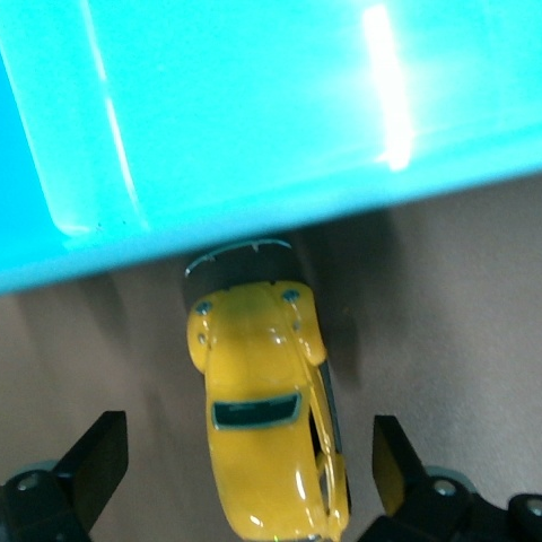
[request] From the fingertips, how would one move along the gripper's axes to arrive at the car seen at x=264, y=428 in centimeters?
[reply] right 0.6 / up 1.4 / back 1.9
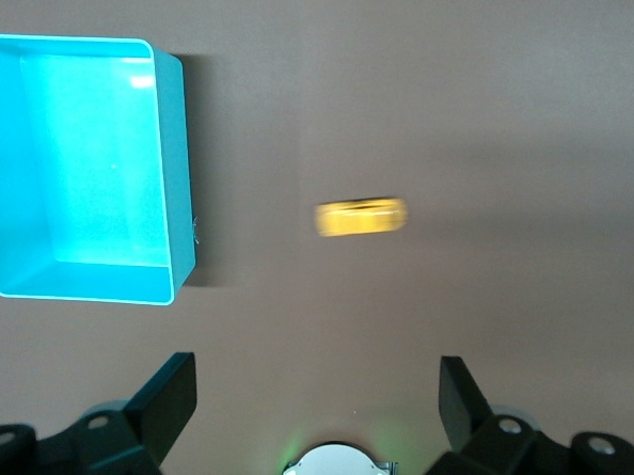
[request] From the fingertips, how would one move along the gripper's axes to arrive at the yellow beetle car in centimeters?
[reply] right 3.5 / up 3.1 / forward 44.2
